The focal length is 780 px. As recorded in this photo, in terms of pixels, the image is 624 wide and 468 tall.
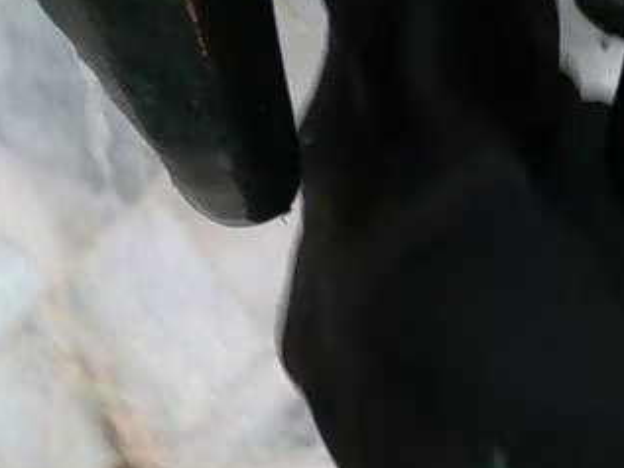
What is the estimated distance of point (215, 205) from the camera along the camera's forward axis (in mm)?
96

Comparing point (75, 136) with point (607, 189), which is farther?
point (75, 136)

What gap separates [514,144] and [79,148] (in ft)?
2.76

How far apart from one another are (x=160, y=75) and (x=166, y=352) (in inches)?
35.60

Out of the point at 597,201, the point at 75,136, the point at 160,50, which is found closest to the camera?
the point at 160,50

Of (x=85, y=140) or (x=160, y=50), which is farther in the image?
(x=85, y=140)

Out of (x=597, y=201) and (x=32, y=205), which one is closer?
(x=597, y=201)

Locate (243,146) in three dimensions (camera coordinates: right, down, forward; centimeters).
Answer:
(-0.7, -0.9, 8.1)

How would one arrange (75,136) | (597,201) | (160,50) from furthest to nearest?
(75,136)
(597,201)
(160,50)

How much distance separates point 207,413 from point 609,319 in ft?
2.98

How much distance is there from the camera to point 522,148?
3.67 inches

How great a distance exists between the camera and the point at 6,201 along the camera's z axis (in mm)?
909

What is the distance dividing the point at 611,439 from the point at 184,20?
0.07m

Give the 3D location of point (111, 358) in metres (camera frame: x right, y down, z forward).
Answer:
(-0.231, 0.146, 0.953)

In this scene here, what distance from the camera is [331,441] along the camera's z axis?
0.384ft

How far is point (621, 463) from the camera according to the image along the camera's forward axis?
0.10 meters

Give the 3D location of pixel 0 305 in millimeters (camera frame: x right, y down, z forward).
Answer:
(-352, 83, 946)

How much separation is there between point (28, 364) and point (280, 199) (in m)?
0.94

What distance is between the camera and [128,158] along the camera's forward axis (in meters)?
0.88

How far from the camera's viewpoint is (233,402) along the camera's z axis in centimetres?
96.5

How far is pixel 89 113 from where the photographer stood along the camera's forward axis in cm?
87.5

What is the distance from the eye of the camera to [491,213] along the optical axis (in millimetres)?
92
